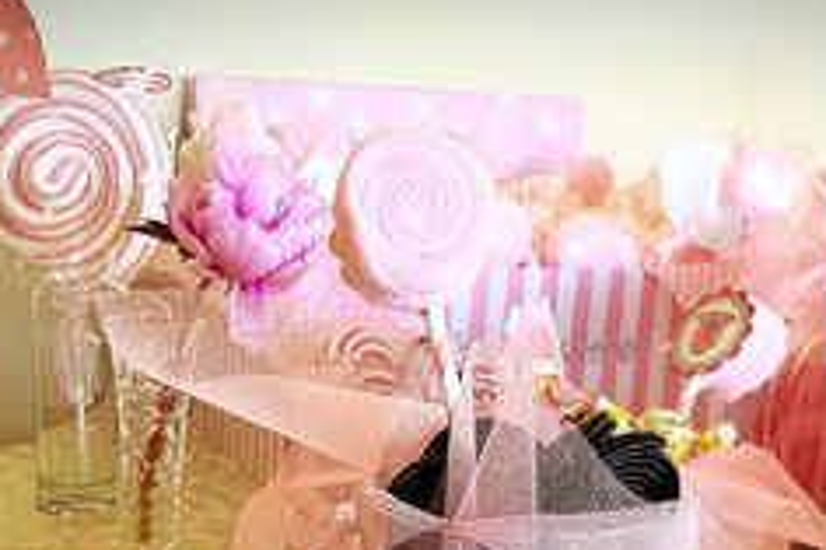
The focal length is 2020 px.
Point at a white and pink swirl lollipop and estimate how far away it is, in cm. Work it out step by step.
Pixel: (421, 246)
Edge pixels: (397, 134), (456, 495)
Size in the image = sqrt((456 - 397)^2 + (495 - 134)^2) = 366 px
True size ≈ 14.5 cm
Depth = focal length * true size / size in the image = 2020 * 14.5 / 366 = 80.0 cm
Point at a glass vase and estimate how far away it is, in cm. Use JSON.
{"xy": [152, 488], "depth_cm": 108.8}
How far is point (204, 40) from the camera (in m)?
1.366
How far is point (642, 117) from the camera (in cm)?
149.5
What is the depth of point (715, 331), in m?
0.952
